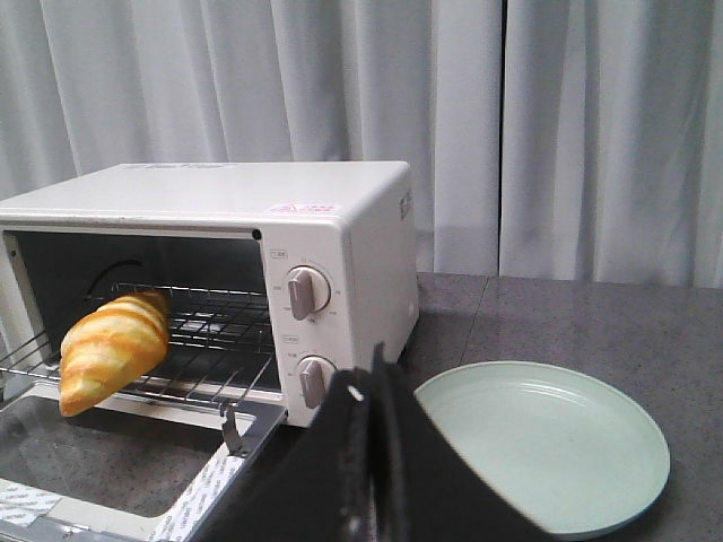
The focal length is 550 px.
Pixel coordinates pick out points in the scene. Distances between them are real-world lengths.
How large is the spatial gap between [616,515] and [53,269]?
522 mm

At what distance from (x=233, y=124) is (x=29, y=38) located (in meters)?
0.368

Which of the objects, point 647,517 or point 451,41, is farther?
point 451,41

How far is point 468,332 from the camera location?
0.633 m

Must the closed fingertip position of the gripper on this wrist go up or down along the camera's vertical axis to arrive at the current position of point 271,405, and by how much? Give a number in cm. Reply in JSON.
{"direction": "down", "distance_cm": 8.9}

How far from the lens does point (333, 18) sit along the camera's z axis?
728 millimetres

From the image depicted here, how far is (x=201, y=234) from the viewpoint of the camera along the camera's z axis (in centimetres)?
41.5

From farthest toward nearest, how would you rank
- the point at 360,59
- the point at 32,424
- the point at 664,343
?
1. the point at 360,59
2. the point at 664,343
3. the point at 32,424

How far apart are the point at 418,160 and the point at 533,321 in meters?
0.265

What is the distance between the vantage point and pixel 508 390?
504 mm

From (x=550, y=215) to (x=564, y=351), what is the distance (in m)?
0.217

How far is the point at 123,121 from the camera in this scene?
0.889 m

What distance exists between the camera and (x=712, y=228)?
26.43 inches

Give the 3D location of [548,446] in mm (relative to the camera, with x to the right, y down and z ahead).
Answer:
(150, 149, 441)

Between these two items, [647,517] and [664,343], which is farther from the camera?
[664,343]

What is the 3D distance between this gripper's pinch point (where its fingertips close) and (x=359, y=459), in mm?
35

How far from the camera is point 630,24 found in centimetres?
61.7

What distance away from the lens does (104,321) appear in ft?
1.451

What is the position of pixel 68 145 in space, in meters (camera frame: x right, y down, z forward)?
(-0.490, -0.191, 0.950)

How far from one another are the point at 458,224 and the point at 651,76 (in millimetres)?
282

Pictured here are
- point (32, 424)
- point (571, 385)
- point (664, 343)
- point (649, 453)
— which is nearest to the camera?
point (649, 453)

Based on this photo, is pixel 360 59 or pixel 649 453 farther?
pixel 360 59

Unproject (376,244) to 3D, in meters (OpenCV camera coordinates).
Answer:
(0.015, -0.011, 0.452)

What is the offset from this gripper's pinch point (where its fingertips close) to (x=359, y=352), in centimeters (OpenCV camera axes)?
(-0.2, 4.0, 30.5)

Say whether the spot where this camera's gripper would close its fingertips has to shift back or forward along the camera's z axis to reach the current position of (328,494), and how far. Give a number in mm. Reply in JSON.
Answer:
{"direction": "back", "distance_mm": 46}

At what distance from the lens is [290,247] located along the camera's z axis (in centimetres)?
39.3

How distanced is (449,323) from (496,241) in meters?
0.165
